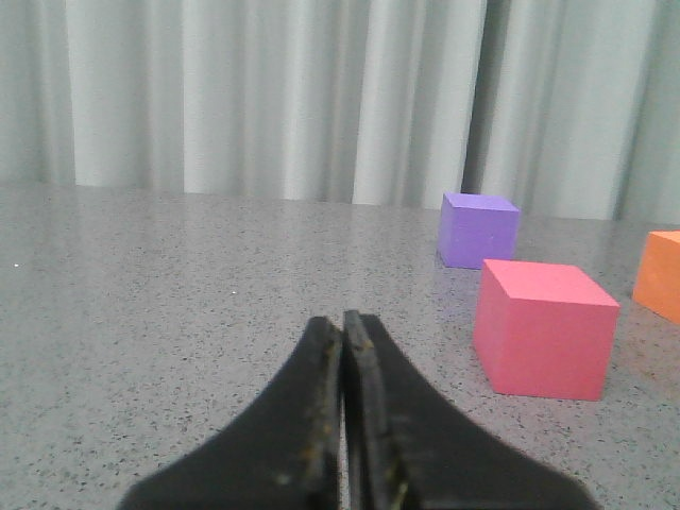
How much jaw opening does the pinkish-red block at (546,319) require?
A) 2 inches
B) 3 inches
B)
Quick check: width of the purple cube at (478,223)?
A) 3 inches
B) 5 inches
A)
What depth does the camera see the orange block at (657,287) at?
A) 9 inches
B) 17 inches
B)
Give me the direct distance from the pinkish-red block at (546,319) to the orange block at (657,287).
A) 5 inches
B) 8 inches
B)
